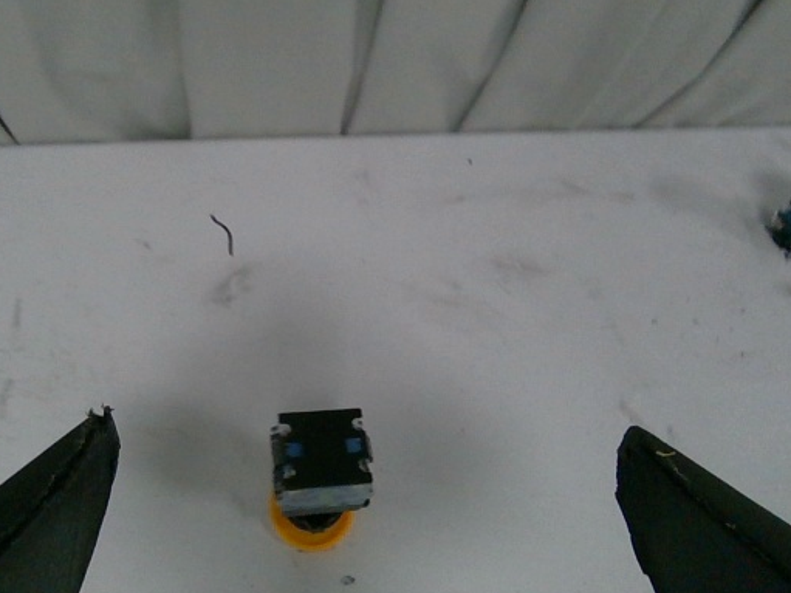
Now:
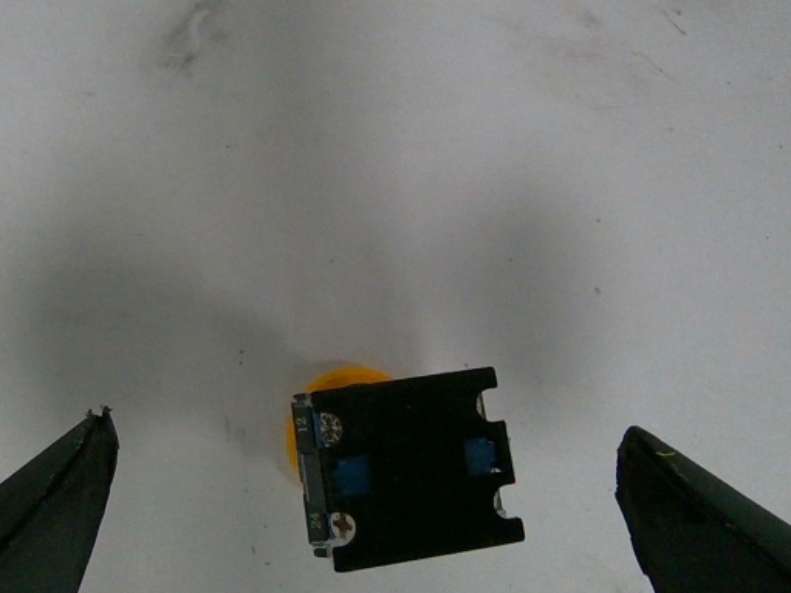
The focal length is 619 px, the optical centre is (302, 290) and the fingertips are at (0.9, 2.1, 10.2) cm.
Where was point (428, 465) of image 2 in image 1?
[328, 447]
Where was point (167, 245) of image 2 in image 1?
[209, 394]
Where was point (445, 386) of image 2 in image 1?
[338, 415]
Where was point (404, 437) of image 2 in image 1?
[318, 434]
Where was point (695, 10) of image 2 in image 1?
[515, 281]
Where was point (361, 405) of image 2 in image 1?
[299, 420]
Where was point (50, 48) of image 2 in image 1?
[153, 291]
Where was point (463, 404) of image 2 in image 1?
[346, 423]
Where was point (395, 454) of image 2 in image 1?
[314, 441]
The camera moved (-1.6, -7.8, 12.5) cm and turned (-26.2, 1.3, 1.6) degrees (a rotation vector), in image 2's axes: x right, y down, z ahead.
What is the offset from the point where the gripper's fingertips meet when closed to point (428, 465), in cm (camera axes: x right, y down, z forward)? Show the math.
In image 1: (328, 447)
Lens distortion: small
Without the rotation = (328, 447) rotated by (26.2, -1.3, -1.6) degrees = (314, 158)
Disparity in y = 158 - 465 = -307 px
Pixels from centre = 158 - 290 = -132 px
Depth = (focal length * move down - pixels from centre * move ahead) / disparity = (619 * (-7.8) - (-132) * 12.5) / (-307) = (-4828.2 - (-1650)) / (-307) = -3178.2 / (-307) = 10.4 cm
Right of the camera = (x - centre x) * depth / focal length = (428 - 302) * 10.4 / 619 = 2.1 cm
Down from the camera = (y - centre y) * depth / focal length = (465 - 290) * 10.4 / 619 = 2.9 cm
From the fingertips = (right, down, depth) - fingertips = (2.1, 2.9, 10.4) - (0.9, 2.1, 10.2) = (1.2, 0.8, 0.2) cm
Between the fingers? yes
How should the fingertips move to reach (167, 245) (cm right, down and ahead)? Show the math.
In image 1: (209, 394)
Lens distortion: small
Without the rotation = (209, 394) rotated by (26.2, -1.3, -1.6) degrees = (190, 108)
Disparity in y = 108 - 245 = -137 px
Pixels from centre = 108 - 290 = -182 px
Depth = (focal length * move down - pixels from centre * move ahead) / disparity = (619 * (-7.8) - (-182) * 12.5) / (-137) = (-4828.2 - (-2275)) / (-137) = -2553.2 / (-137) = 18.6 cm
Right of the camera = (x - centre x) * depth / focal length = (167 - 302) * 18.6 / 619 = -4.1 cm
Down from the camera = (y - centre y) * depth / focal length = (245 - 290) * 18.6 / 619 = -1.4 cm
From the fingertips = (right, down, depth) - fingertips = (-4.1, -1.4, 18.6) - (0.9, 2.1, 10.2) = (-5.0, -3.5, 8.4) cm
Between the fingers? no
